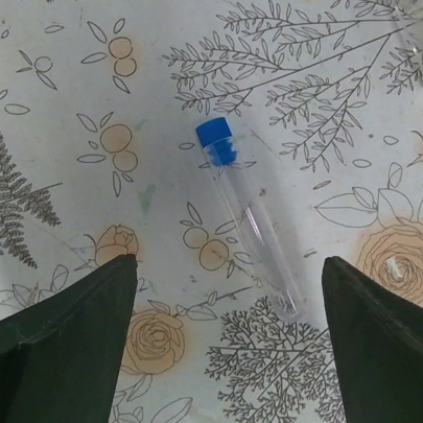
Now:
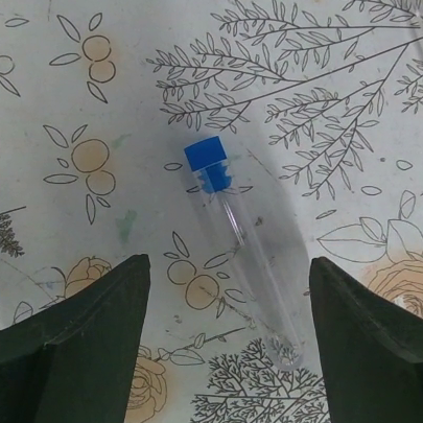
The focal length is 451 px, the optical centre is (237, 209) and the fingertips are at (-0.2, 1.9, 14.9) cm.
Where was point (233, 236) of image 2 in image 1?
[240, 205]
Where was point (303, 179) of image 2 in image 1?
[300, 154]
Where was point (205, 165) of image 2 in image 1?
[213, 141]
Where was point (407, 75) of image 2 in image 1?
[390, 61]
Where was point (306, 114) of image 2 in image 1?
[301, 98]
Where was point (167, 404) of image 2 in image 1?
[185, 355]
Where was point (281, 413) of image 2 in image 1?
[287, 364]
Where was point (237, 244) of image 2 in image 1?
[244, 213]
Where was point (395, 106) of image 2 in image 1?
[380, 88]
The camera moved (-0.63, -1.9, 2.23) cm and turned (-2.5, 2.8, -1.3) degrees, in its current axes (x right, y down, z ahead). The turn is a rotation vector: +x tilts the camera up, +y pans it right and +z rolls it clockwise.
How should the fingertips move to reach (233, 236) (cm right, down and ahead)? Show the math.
Match in image 1: (240, 205)
Lens distortion: small
Corrected for the turn = (240, 205) rotated by (2.5, -2.8, 1.3) degrees = (218, 185)
Disparity in y = 185 − 236 = -51 px
Pixels from centre = 185 − 209 = -24 px
Depth = (focal length × move down − pixels from centre × move ahead) / disparity = (451 × (-1.9) − (-24) × 2.23) / (-51) = (-856.9 − (-53.52)) / (-51) = -803.38 / (-51) = 15.8 cm
Right of the camera = (x − centre x) × depth / focal length = (233 − 237) × 15.8 / 451 = -0.1 cm
Down from the camera = (y − centre y) × depth / focal length = (236 − 209) × 15.8 / 451 = 0.9 cm
From the fingertips = (right, down, depth) − fingertips = (-0.1, 0.9, 15.8) − (-0.2, 1.9, 14.9) = (0.1, -1.0, 0.9) cm
Between the fingers? maybe
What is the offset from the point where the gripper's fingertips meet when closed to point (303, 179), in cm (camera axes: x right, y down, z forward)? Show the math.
Match in image 1: (300, 154)
Lens distortion: small
Corrected for the turn = (300, 154) rotated by (2.5, -2.8, 1.3) degrees = (279, 135)
Disparity in y = 135 − 179 = -44 px
Pixels from centre = 135 − 209 = -74 px
Depth = (focal length × move down − pixels from centre × move ahead) / disparity = (451 × (-1.9) − (-74) × 2.23) / (-44) = (-856.9 − (-165.02)) / (-44) = -691.88 / (-44) = 15.7 cm
Right of the camera = (x − centre x) × depth / focal length = (303 − 237) × 15.7 / 451 = 2.3 cm
Down from the camera = (y − centre y) × depth / focal length = (179 − 209) × 15.7 / 451 = -1.0 cm
From the fingertips = (right, down, depth) − fingertips = (2.3, -1.0, 15.7) − (-0.2, 1.9, 14.9) = (2.5, -2.9, 0.8) cm
Between the fingers? no
